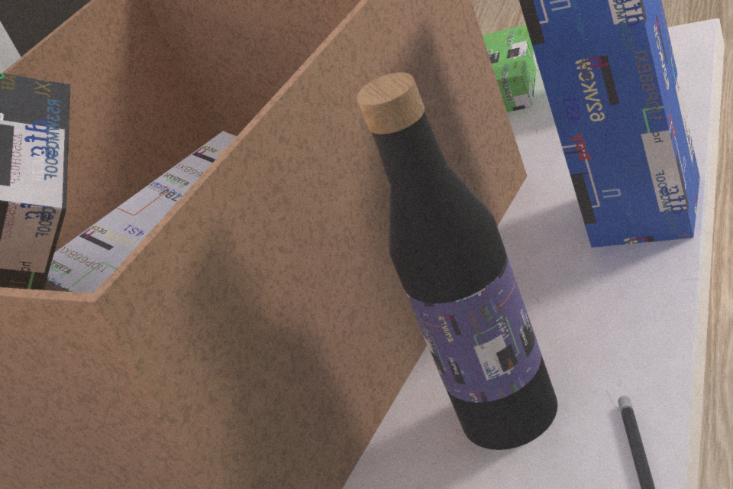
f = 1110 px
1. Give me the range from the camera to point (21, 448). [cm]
Its depth is about 65.0 cm.
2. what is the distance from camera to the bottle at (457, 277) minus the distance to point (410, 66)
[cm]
I'd say -14.7 cm.
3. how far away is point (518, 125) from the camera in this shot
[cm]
About 94.4 cm from the camera.
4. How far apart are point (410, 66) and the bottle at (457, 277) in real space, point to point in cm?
Somewhere around 20.0 cm.
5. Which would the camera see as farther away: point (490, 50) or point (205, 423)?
My answer is point (490, 50).
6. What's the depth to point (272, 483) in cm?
Maybe 61.5 cm.
